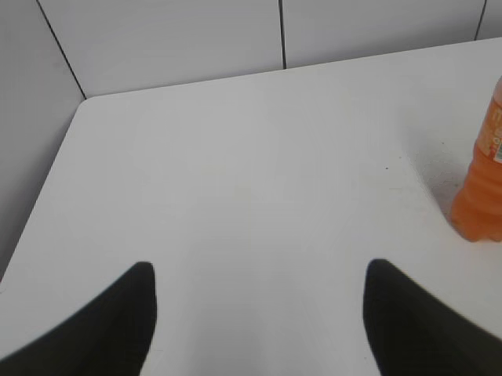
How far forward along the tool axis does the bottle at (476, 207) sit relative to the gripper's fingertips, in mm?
234 millimetres

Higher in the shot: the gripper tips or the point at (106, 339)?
the gripper tips

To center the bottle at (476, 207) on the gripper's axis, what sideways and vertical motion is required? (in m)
right by 0.208 metres, down by 0.085 metres

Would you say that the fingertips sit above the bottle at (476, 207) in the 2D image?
no

